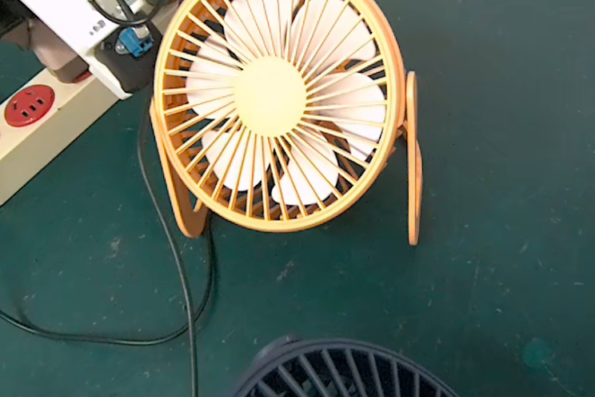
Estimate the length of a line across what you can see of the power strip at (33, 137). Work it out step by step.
Real size ≈ 5.4 cm
Edges: (3, 102), (52, 159)
Apparent size = sqrt((52 - 3)^2 + (159 - 102)^2) = 75 px
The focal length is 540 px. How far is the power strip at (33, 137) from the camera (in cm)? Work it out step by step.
Distance from the camera = focal length * real size / apparent size = 540 * 5.4 / 75 = 38.9 cm
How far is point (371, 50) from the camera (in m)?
0.273
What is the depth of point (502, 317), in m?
0.285
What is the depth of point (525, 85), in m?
0.375
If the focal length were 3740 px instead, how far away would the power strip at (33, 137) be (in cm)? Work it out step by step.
Distance from the camera = focal length * real size / apparent size = 3740 * 5.4 / 75 = 269.3 cm
